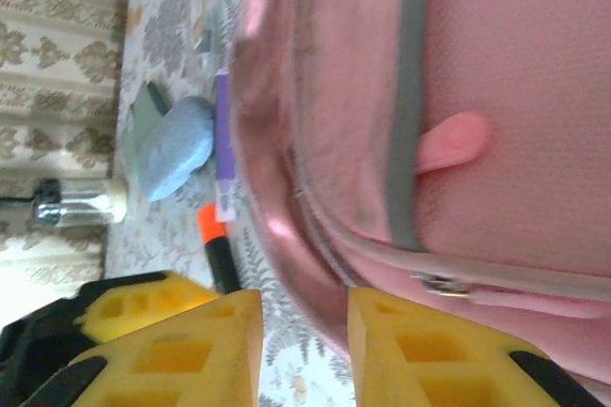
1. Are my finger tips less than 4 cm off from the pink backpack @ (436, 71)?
No
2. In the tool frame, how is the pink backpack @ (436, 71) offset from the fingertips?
4.1 cm to the right, 4.0 cm up and 5.6 cm forward
